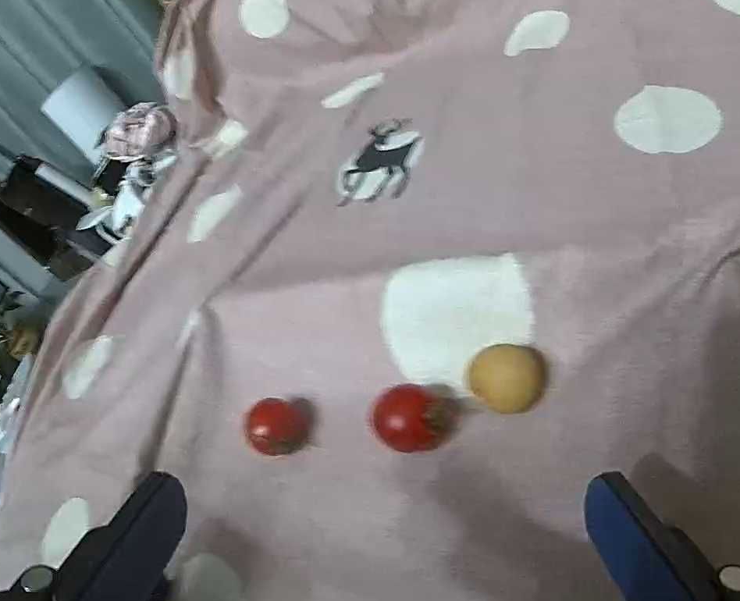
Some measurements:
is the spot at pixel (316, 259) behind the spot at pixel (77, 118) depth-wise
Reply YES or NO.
NO

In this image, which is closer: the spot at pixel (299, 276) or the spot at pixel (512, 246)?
spot at pixel (512, 246)

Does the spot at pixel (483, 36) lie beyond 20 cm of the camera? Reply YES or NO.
YES

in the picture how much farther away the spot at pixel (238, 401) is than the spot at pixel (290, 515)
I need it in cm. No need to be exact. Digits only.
6

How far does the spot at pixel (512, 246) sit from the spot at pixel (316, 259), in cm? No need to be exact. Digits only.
13

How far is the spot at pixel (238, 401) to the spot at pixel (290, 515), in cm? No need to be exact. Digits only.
8

